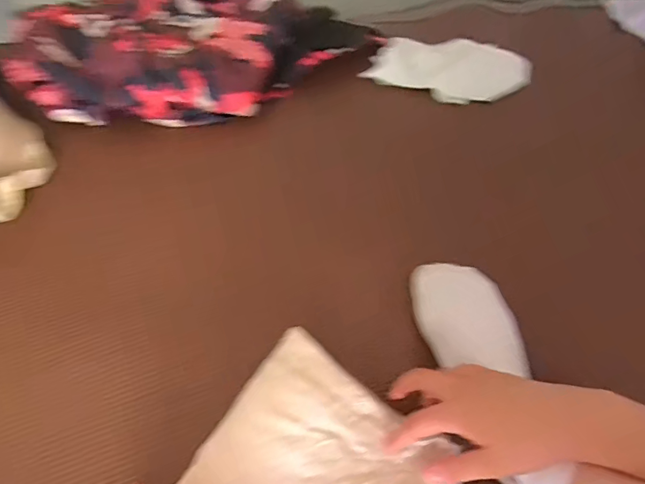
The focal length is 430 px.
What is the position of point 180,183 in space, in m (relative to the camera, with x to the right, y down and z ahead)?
(-0.252, -0.104, 0.759)

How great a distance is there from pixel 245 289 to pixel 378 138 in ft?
1.126

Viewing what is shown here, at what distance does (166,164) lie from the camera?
0.753 m

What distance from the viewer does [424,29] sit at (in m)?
0.787

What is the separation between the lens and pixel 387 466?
0.353m

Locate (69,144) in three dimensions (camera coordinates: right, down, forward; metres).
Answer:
(-0.406, -0.157, 0.689)

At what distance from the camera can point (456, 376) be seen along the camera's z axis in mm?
369

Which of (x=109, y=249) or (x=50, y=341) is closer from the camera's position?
(x=50, y=341)

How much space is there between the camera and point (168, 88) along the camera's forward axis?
55.4 cm

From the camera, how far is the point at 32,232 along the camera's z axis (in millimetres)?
655

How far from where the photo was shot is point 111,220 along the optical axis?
0.723 m

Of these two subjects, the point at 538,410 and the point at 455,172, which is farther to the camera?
the point at 455,172

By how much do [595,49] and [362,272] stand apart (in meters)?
0.631

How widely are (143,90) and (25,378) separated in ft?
1.412

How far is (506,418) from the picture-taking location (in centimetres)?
33.3

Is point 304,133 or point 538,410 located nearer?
point 538,410

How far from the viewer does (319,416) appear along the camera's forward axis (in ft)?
1.219

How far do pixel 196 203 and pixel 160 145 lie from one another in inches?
4.55

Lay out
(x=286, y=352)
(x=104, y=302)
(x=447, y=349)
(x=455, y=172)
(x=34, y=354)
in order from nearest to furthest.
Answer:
(x=286, y=352), (x=447, y=349), (x=455, y=172), (x=34, y=354), (x=104, y=302)

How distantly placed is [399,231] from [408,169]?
92 mm

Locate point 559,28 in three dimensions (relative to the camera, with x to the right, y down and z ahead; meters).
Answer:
(0.504, -0.454, 0.909)

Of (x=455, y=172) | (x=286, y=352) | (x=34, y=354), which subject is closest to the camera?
(x=286, y=352)

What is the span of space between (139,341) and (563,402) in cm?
62.6
